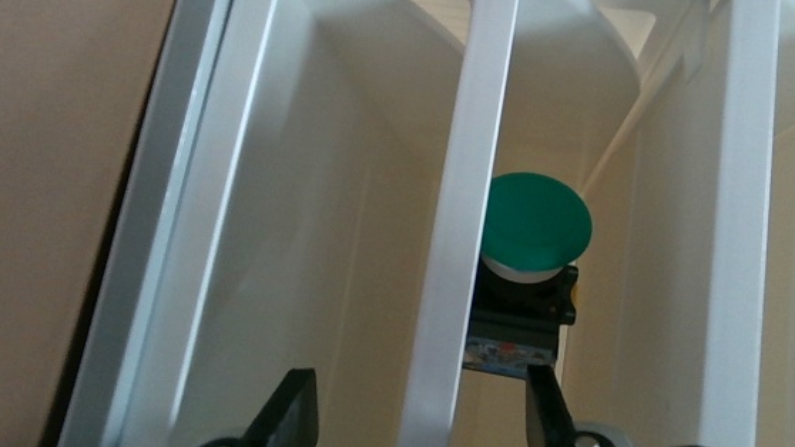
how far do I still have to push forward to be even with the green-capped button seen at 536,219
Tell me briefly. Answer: Estimated 1.3cm.
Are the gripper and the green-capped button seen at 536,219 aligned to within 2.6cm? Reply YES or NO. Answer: NO
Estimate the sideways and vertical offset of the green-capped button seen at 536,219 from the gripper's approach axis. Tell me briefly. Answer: The gripper should go 3.5cm right and 5.0cm up.
